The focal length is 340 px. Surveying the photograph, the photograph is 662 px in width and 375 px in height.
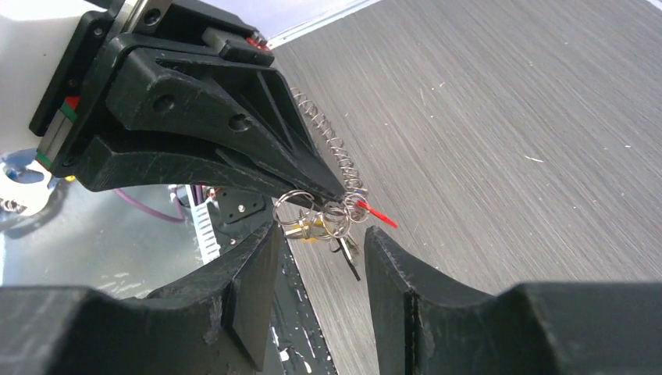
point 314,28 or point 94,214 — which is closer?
point 94,214

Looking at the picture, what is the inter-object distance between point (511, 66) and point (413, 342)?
24.21 inches

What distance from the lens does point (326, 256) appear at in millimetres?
479

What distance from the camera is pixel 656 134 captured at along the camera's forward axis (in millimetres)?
466

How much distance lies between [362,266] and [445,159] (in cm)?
20.3

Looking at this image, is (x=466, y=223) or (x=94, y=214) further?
(x=94, y=214)

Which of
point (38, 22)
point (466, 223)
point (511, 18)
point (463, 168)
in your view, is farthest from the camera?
point (511, 18)

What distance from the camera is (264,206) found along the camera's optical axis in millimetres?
521

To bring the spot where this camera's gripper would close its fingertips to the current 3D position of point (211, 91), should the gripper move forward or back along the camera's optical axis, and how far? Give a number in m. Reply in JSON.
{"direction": "back", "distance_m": 0.031}

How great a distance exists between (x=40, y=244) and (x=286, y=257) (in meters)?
0.441

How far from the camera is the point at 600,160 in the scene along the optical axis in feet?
1.526

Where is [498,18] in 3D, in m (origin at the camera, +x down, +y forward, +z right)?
(-0.311, 0.600, 0.308)

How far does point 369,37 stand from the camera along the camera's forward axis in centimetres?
63.5

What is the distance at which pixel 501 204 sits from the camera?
1.525ft

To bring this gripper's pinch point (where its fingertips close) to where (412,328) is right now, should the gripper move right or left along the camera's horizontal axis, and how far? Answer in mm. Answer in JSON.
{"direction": "right", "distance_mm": 20}

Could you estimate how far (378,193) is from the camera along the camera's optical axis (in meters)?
0.504

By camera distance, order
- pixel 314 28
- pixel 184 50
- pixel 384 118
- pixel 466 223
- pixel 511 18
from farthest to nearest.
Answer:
pixel 314 28, pixel 511 18, pixel 384 118, pixel 466 223, pixel 184 50

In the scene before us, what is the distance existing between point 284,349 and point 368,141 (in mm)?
329

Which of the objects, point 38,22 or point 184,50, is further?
point 184,50

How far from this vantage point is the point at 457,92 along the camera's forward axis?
0.551 meters

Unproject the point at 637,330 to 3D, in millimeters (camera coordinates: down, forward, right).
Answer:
(13, 31, 29)

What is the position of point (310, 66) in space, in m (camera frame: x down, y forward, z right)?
(-0.234, 0.631, -0.031)

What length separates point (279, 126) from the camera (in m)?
0.169

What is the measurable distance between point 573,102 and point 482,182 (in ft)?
0.645

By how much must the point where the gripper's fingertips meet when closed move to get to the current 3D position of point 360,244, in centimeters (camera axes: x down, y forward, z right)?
(5.7, 32.8, 5.0)

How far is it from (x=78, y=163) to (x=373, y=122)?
48.0 centimetres

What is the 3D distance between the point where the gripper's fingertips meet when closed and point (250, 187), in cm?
4.2
